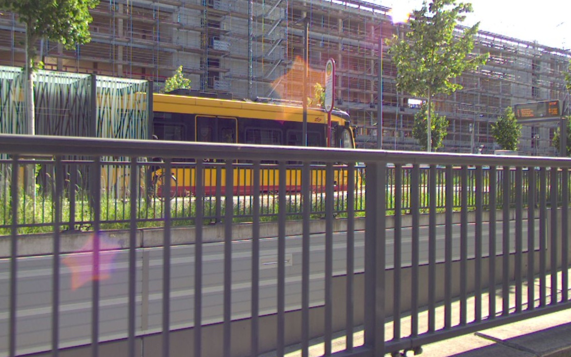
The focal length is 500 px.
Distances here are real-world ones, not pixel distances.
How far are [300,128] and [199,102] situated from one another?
389cm

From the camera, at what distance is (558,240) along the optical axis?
3435 mm

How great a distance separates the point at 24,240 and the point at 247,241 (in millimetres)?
3599

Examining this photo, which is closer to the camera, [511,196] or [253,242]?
[511,196]

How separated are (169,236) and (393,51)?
856 cm

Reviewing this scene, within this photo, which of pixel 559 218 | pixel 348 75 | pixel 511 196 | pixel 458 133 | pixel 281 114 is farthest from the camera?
pixel 458 133

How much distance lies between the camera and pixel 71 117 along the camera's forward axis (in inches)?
365

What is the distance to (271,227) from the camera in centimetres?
894

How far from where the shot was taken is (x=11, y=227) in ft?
22.5

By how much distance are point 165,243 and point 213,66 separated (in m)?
43.5

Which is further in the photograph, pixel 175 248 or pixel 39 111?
pixel 39 111

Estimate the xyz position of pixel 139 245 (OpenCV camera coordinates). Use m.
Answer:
(-2.22, 0.98, 7.43)

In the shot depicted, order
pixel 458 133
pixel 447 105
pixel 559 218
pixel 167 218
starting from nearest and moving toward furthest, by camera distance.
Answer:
1. pixel 559 218
2. pixel 167 218
3. pixel 447 105
4. pixel 458 133

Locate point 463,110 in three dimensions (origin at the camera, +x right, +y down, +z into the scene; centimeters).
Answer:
(2486, -929, 7457)

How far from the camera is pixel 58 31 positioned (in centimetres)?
801

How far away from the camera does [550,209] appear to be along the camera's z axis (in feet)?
10.8

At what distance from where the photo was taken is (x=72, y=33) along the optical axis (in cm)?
829

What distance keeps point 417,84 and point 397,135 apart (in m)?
54.8

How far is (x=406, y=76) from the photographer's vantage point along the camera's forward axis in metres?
13.6

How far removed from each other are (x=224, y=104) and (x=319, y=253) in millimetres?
7512

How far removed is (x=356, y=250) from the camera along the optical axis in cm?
1025

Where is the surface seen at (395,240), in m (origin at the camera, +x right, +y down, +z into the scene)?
(2.25, 1.25, 10.96)

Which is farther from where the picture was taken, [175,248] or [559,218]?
[175,248]
